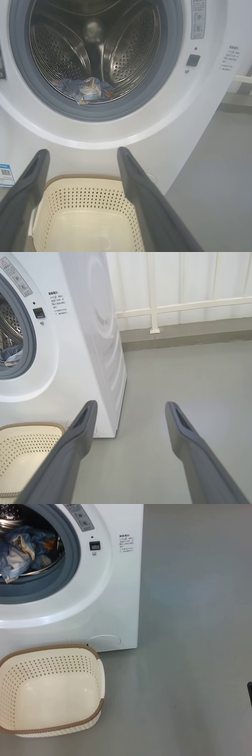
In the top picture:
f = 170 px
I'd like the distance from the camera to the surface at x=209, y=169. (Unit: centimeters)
That's 78.8 centimeters.
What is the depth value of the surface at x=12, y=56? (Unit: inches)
I'd estimate 11.3 inches.
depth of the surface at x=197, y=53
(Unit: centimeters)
The surface at x=197, y=53 sits about 36.1 centimeters away.
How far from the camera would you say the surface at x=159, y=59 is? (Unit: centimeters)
The surface at x=159, y=59 sits about 36.2 centimeters away.
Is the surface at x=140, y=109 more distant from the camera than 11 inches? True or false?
true
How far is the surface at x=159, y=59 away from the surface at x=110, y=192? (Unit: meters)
The distance is about 0.373 meters.
